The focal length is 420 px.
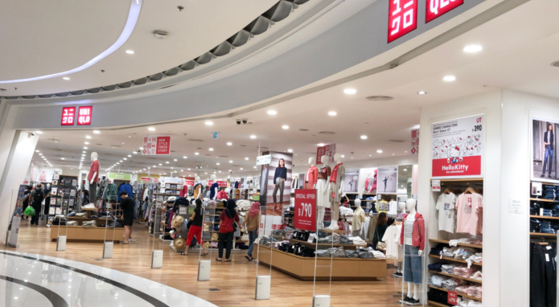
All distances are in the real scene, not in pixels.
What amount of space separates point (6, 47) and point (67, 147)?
38.6ft

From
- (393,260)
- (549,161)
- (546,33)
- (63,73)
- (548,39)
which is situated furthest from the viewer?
(393,260)

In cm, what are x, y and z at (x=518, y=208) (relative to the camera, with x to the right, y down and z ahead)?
(346, 80, 606)

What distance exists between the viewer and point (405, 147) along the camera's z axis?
42.0 feet

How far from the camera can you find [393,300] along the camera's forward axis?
23.1 ft

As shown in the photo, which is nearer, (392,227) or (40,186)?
(392,227)

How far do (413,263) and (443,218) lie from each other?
147 cm

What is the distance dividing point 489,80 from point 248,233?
747 cm

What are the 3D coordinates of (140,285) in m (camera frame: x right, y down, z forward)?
(-2.28, 2.17, 6.81)

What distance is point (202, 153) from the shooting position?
17766 mm

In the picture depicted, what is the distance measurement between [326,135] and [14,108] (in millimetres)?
8738

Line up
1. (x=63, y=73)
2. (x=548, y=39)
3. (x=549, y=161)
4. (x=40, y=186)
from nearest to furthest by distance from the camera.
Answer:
(x=548, y=39) → (x=549, y=161) → (x=63, y=73) → (x=40, y=186)

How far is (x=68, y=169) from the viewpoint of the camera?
34876mm

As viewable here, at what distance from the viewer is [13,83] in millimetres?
9332

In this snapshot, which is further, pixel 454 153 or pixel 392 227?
pixel 392 227

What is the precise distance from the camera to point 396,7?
4084mm

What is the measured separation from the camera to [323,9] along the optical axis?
476cm

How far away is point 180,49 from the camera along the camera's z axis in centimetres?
637

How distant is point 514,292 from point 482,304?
0.46 metres

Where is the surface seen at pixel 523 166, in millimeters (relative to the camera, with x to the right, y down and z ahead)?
(3594, 196, 6177)

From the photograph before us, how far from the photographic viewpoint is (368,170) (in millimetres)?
16686

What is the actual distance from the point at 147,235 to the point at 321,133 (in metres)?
8.01

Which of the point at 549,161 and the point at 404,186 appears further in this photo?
the point at 404,186
